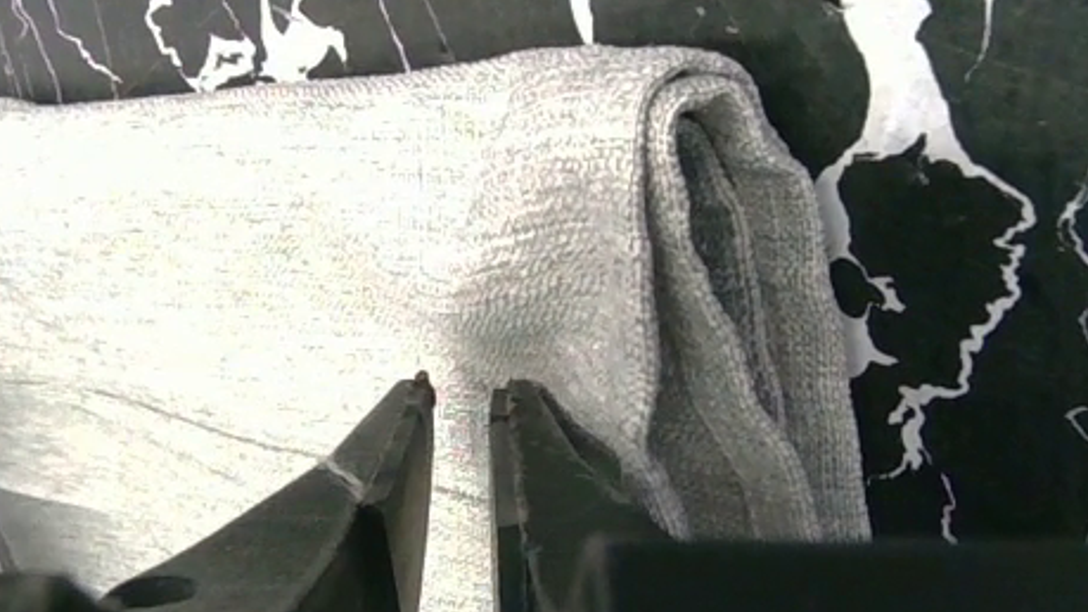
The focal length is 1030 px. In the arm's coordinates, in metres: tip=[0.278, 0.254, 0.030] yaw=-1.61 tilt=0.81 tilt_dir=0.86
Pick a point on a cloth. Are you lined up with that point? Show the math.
Cloth: at (174, 271)
Where the gripper would land if it went straight down: (468, 395)
Offset right in the picture ≈ -0.067 m
Offset up in the picture ≈ 0.003 m
Picture right, in the arm's axes = (cos(yaw), sin(yaw)) = (cos(-1.61), sin(-1.61)) = (-0.039, -0.999)
Picture up, in the arm's axes = (-sin(yaw), cos(yaw)) = (0.999, -0.039)
Move = offset right * picture right + offset up * picture up = -0.067 * (-0.039, -0.999) + 0.003 * (0.999, -0.039) = (0.006, 0.067) m
Goal = tip + move = (0.278, 0.254) + (0.006, 0.067) = (0.284, 0.321) m
Length of the move = sqrt(0.006^2 + 0.067^2) = 0.067 m
Lined up (within 0.02 m)? 0.067 >= 0.02, so no
